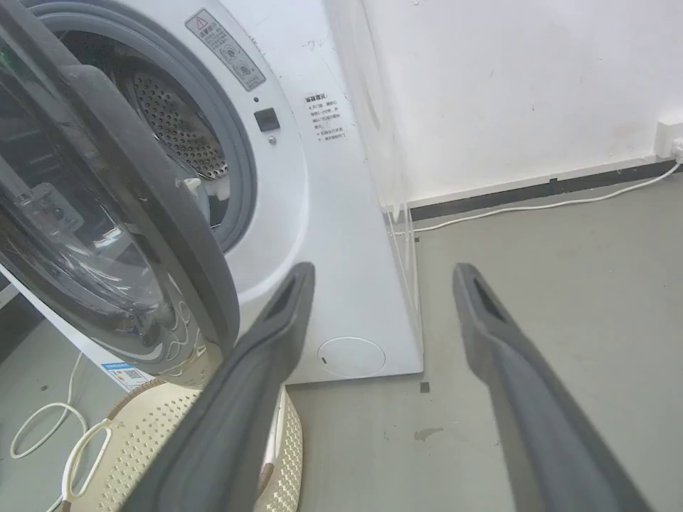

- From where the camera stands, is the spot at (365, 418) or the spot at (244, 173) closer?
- The spot at (244, 173).
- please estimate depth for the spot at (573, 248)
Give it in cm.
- Roughly 73.6cm.
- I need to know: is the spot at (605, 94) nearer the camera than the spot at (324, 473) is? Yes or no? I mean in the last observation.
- No.
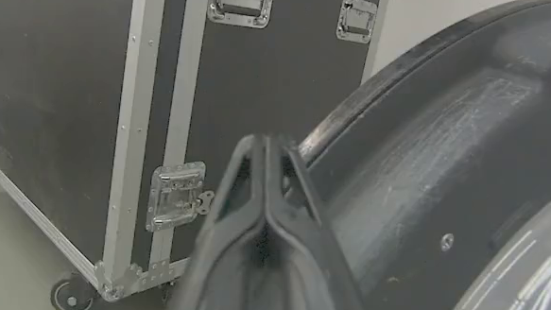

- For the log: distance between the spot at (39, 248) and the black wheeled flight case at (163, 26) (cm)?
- Roughly 83.3cm.
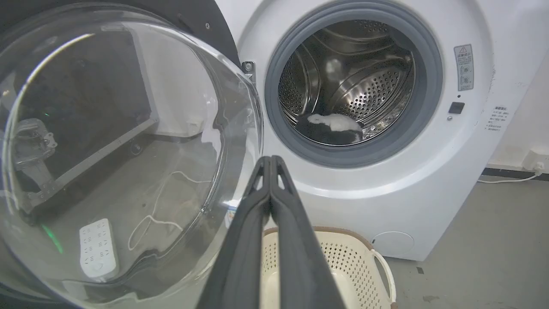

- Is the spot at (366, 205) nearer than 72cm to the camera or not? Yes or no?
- Yes.
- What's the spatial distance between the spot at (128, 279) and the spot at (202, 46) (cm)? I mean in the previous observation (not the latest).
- Roughly 45.4cm.
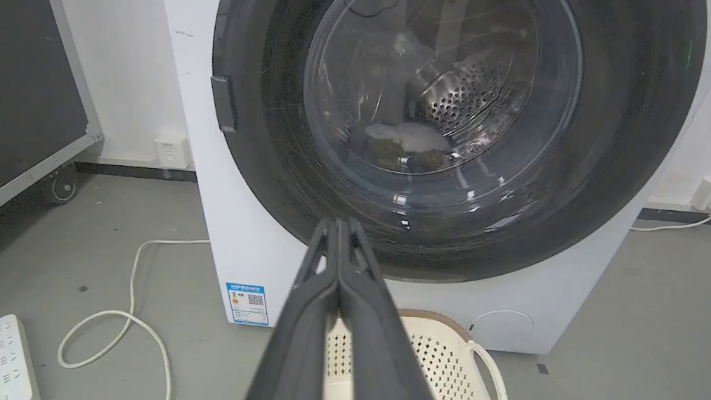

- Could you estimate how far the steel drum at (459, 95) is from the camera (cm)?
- Roughly 42.9cm.
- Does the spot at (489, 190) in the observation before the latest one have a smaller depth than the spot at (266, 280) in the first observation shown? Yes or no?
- No.
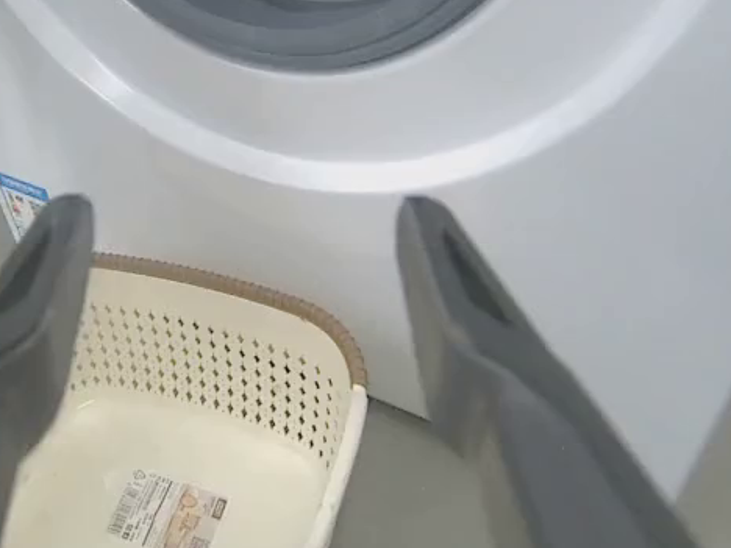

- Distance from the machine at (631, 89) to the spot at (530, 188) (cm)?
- Roughly 8.0cm.
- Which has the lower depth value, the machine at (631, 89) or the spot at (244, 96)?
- The machine at (631, 89).
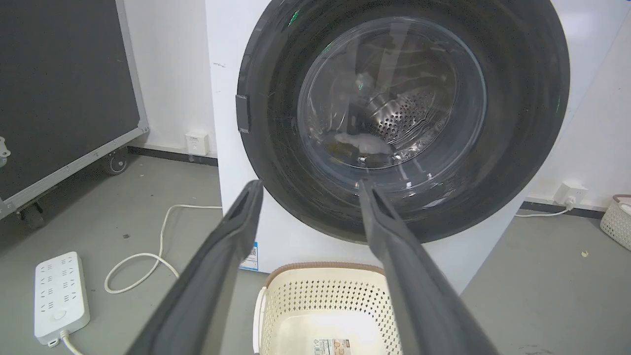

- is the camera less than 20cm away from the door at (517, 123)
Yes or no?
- No.
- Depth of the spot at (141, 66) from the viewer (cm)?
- Roughly 95.7cm.
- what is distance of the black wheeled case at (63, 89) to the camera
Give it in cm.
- Roughly 68.4cm.
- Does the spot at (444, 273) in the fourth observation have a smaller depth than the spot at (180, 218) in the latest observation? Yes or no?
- Yes.
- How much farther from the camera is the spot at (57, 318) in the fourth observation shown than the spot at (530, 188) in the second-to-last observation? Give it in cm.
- 23.3cm.
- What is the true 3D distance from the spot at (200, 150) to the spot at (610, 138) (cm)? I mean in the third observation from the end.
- Roughly 48.0cm.
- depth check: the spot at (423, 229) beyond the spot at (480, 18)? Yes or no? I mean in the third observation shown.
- Yes.
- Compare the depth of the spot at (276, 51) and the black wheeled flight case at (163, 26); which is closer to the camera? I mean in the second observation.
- The black wheeled flight case at (163, 26).
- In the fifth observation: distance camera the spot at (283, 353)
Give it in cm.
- Roughly 57.4cm.
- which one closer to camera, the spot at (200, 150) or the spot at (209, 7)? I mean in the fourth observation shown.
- The spot at (209, 7).
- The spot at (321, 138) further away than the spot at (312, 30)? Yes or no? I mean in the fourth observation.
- Yes.
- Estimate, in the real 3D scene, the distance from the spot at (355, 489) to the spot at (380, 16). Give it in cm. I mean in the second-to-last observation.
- Roughly 36.8cm.
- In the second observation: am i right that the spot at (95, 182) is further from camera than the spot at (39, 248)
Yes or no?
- No.
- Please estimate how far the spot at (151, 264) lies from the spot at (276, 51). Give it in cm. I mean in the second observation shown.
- Roughly 48.3cm.
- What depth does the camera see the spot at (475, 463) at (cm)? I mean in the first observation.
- Roughly 48.0cm.
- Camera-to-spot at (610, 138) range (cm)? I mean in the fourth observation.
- Roughly 36.2cm.
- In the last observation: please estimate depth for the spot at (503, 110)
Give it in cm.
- Roughly 34.6cm.
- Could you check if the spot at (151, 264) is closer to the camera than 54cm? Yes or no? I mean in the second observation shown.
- No.
